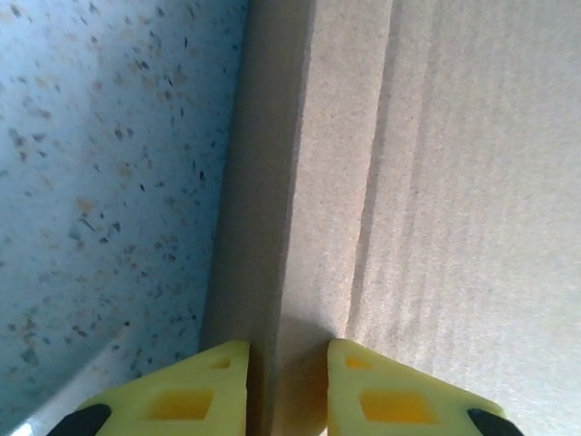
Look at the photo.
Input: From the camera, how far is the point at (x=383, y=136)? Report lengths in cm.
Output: 11.0 centimeters
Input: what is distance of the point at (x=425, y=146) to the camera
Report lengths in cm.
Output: 12.2 centimeters
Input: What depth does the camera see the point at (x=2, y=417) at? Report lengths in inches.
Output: 3.2 inches
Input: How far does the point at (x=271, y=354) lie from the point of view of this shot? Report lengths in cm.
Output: 8.2 centimeters
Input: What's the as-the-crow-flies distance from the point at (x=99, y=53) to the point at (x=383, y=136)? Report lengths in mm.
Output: 74 millimeters
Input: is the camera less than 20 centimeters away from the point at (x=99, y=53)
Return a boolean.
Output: true
